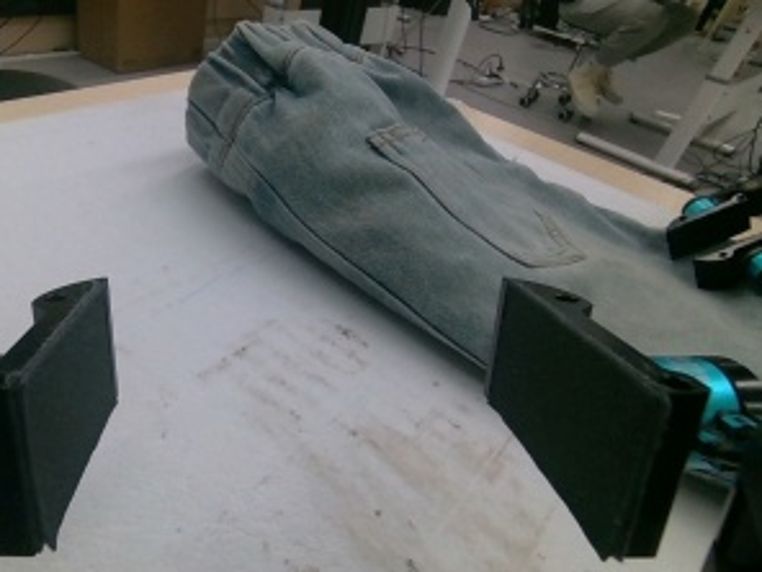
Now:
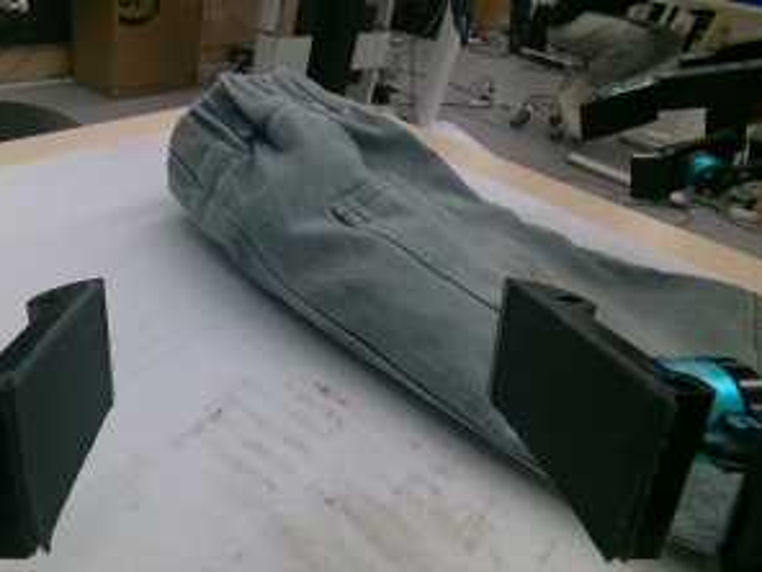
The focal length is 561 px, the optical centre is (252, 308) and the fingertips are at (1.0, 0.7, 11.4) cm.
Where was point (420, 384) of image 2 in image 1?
[440, 330]
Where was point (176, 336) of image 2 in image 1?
[198, 279]
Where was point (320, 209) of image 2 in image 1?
[347, 148]
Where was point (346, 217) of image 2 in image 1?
[381, 148]
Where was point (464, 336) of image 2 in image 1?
[486, 284]
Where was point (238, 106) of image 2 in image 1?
[256, 53]
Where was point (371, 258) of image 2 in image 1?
[397, 203]
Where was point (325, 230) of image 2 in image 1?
[351, 173]
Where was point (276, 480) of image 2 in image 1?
[301, 412]
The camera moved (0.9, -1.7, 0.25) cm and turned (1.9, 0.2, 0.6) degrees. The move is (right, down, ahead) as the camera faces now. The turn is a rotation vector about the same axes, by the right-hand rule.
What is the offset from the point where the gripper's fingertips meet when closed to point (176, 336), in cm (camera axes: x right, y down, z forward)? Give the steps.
In image 1: (198, 279)
Lens distortion: small
With the camera's turn undone = (198, 279) rotated by (-1.9, -0.2, -0.6) degrees = (196, 298)
Parallax in y = 298 - 336 = -38 px
Pixels from centre = 298 - 308 = -10 px
Depth = (focal length × move down - pixels from centre × move ahead) / parallax = (561 × (-1.7) - (-10) × 0.25) / (-38) = (-953.7 - (-2.5)) / (-38) = -951.2 / (-38) = 25.0 cm
Right of the camera = (x - centre x) × depth / focal length = (176 - 252) × 25.0 / 561 = -3.4 cm
Down from the camera = (y - centre y) × depth / focal length = (336 - 308) × 25.0 / 561 = 1.2 cm
Offset = (right, down, depth) - fingertips = (-3.4, 1.2, 25.0) - (1.0, 0.7, 11.4) = (-4.4, 0.5, 13.6) cm
Between the fingers? no
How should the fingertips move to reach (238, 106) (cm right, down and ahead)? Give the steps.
In image 1: (256, 53)
Lens distortion: small
With the camera's turn undone = (256, 53) rotated by (-1.9, -0.2, -0.6) degrees = (251, 75)
Parallax in y = 75 - 106 = -31 px
Pixels from centre = 75 - 308 = -233 px
Depth = (focal length × move down - pixels from centre × move ahead) / parallax = (561 × (-1.7) - (-233) × 0.25) / (-31) = (-953.7 - (-58.25)) / (-31) = -895.45 / (-31) = 28.9 cm
Right of the camera = (x - centre x) × depth / focal length = (238 - 252) × 28.9 / 561 = -0.7 cm
Down from the camera = (y - centre y) × depth / focal length = (106 - 308) × 28.9 / 561 = -10.4 cm
Offset = (right, down, depth) - fingertips = (-0.7, -10.4, 28.9) - (1.0, 0.7, 11.4) = (-1.7, -11.1, 17.5) cm
Between the fingers? no
